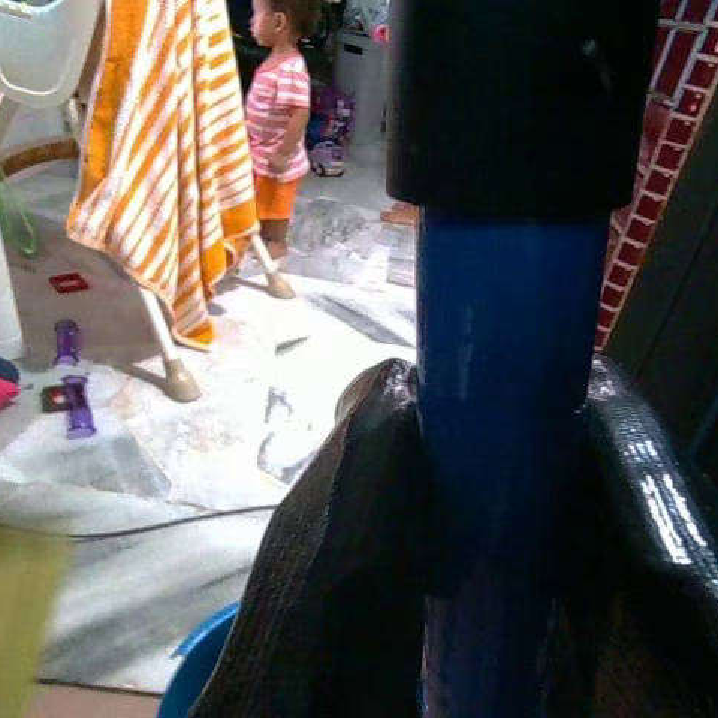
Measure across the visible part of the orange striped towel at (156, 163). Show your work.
Physical span ≈ 33.5 cm
Edges: (82, 149), (251, 181)
Span in pixels = √((251 - 82)² + (181 - 149)²) = 172 px
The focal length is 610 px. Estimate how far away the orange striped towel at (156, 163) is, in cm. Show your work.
Depth = focal length · physical span / span in pixels = 610 · 33.5 / 172 = 118.8 cm
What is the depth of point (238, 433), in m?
1.22
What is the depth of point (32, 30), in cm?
105.6
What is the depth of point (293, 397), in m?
1.34
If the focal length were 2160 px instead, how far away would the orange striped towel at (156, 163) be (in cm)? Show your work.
Depth = focal length · physical span / span in pixels = 2160 · 33.5 / 172 = 420.7 cm
